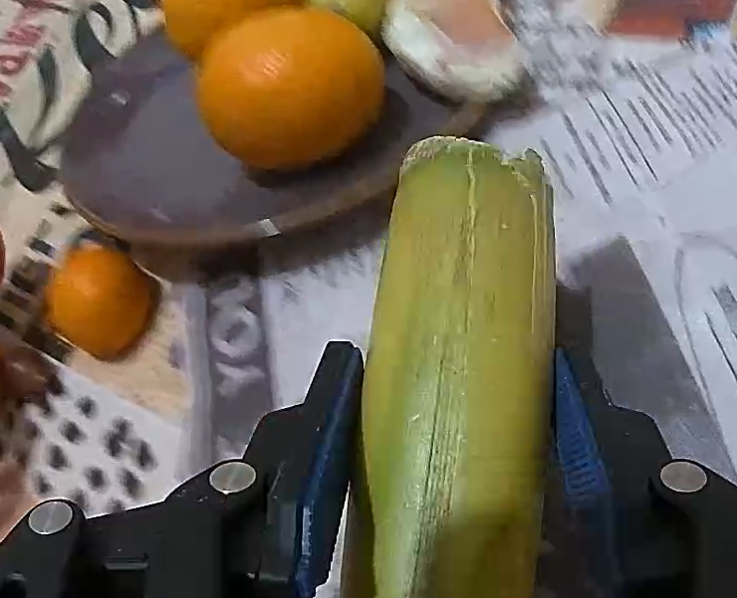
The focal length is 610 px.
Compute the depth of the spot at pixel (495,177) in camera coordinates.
0.113 m.
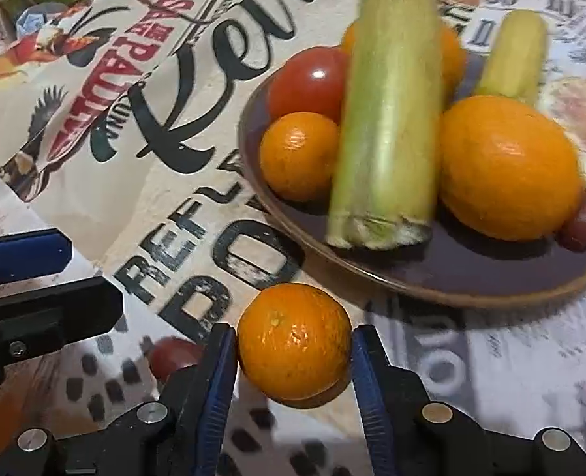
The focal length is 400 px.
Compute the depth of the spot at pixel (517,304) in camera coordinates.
0.116 m.
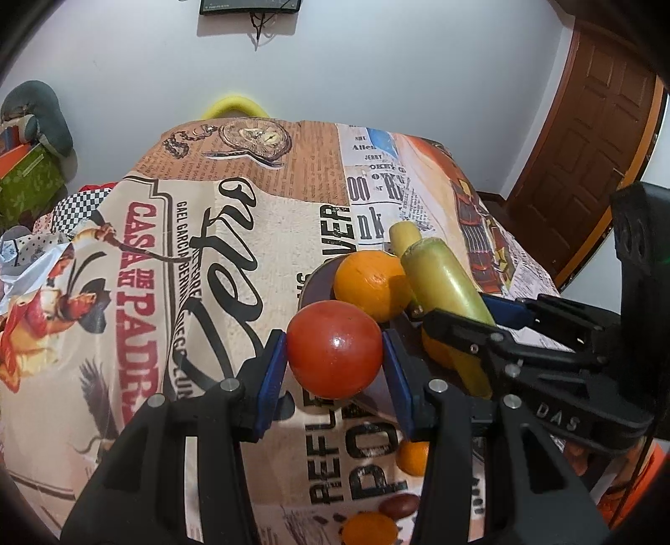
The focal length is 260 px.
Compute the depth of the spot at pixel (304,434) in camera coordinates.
0.151 m.
